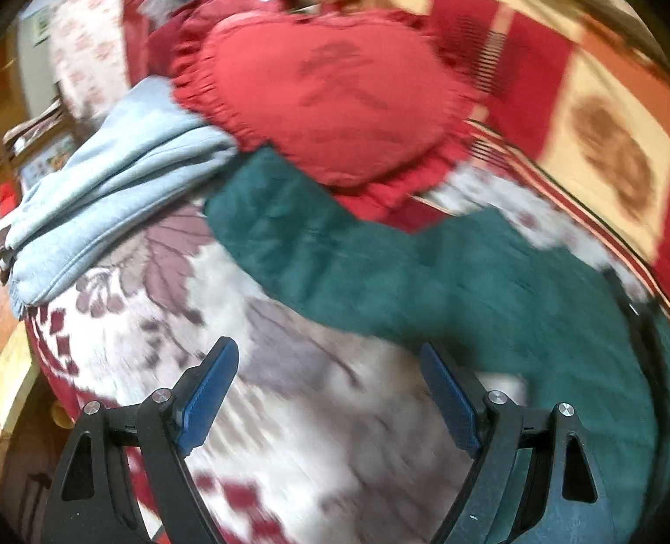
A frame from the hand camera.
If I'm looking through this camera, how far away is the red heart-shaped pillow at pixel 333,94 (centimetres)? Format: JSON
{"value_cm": 27.2}

